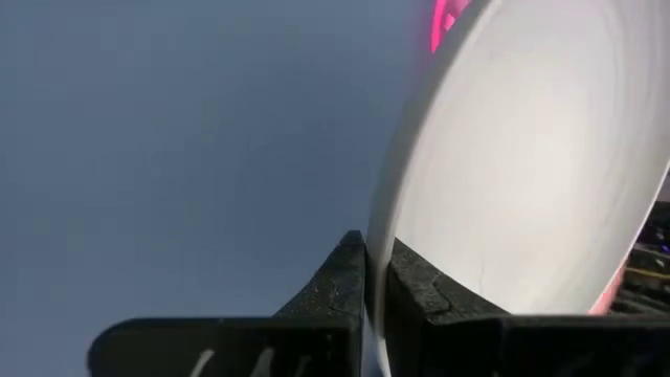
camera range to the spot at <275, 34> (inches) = 6.7
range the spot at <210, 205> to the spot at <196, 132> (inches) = 1.4
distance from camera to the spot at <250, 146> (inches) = 6.8
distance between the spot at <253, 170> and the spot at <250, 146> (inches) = 0.5
